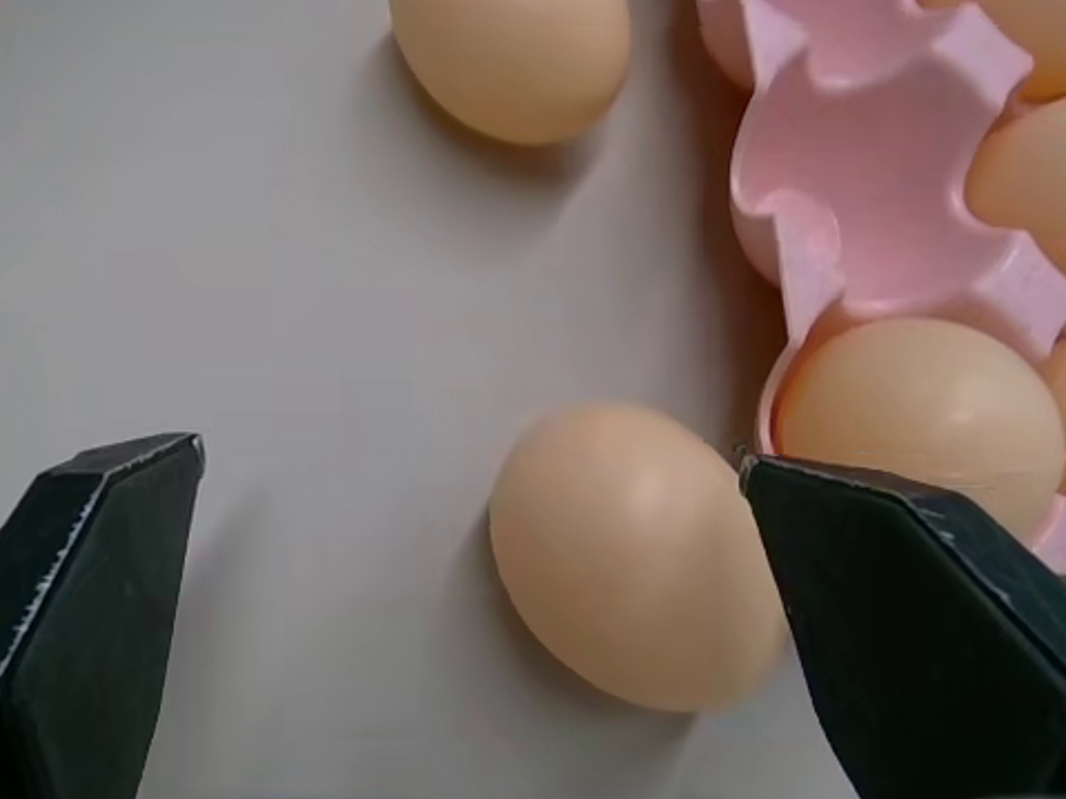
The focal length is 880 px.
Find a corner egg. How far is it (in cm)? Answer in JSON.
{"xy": [637, 555], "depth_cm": 11.7}
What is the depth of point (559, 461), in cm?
12.6
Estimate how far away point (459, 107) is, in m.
0.152
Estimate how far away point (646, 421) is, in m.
0.130
